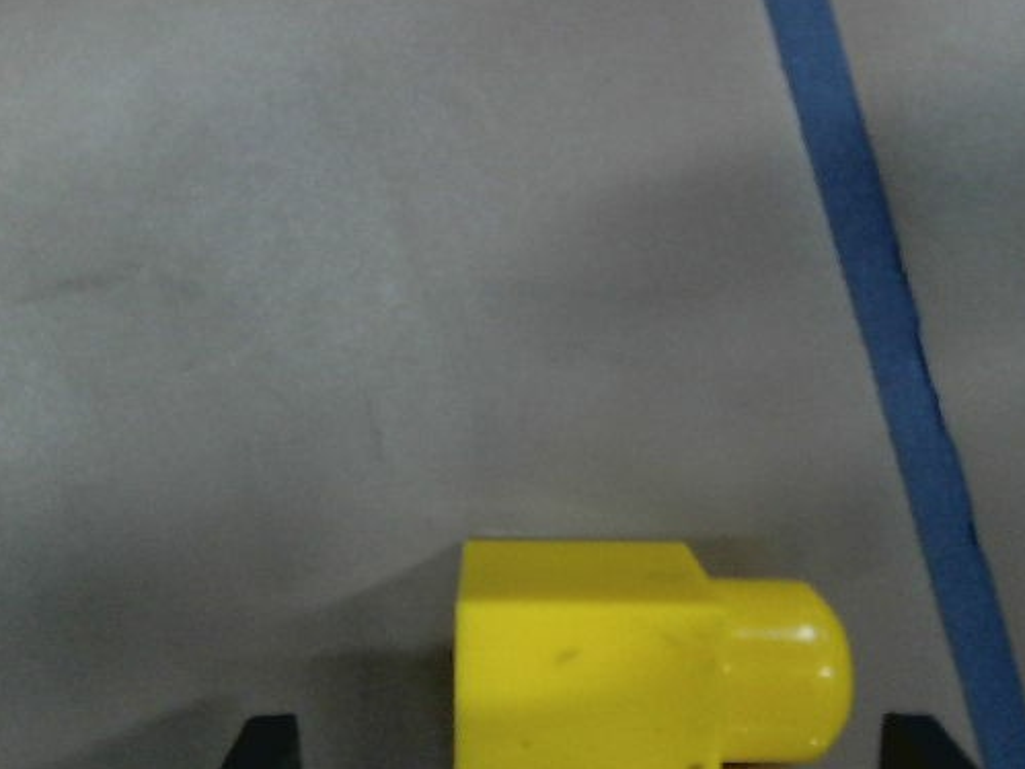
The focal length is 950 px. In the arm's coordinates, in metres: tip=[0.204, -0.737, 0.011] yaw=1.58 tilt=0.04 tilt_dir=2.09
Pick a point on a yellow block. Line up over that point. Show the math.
Yellow block: at (613, 714)
Spot straight below the gripper: (596, 728)
Offset right in the image ≈ 0.000 m
Offset up in the image ≈ 0.015 m
Image right, in the arm's axes = (cos(yaw), sin(yaw)) = (cos(1.58), sin(1.58)) = (-0.009, 1.000)
Image up, in the arm's axes = (-sin(yaw), cos(yaw)) = (-1.000, -0.009)
Move = offset right * image right + offset up * image up = 0.000 * (-0.009, 1.000) + 0.015 * (-1.000, -0.009) = (-0.015, 0.000) m
Goal = tip + move = (0.204, -0.737) + (-0.015, 0.000) = (0.189, -0.737) m
Distance to move = sqrt((-0.015)^2 + 0.000^2) = 0.015 m
Lined up already (within 0.02 m)? 0.015 < 0.02, so yes
